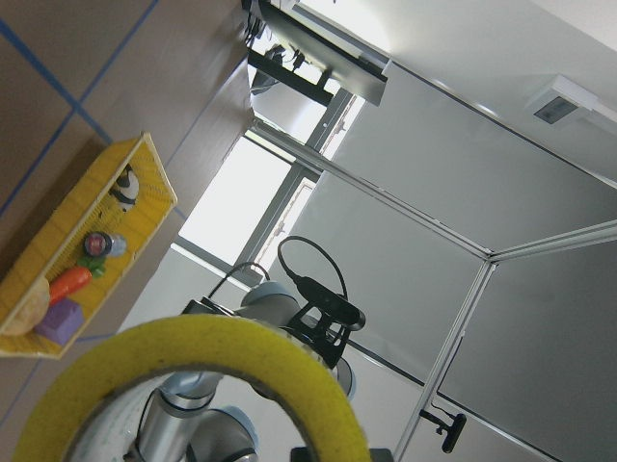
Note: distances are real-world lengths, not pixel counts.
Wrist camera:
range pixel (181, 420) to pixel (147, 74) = 0.55 meters
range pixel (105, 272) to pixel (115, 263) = 0.03 meters
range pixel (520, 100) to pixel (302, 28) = 2.10 meters
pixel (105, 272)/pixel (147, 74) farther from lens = pixel (105, 272)
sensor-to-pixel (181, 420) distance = 0.50 meters
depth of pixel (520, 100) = 2.59 meters
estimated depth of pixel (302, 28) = 0.93 meters
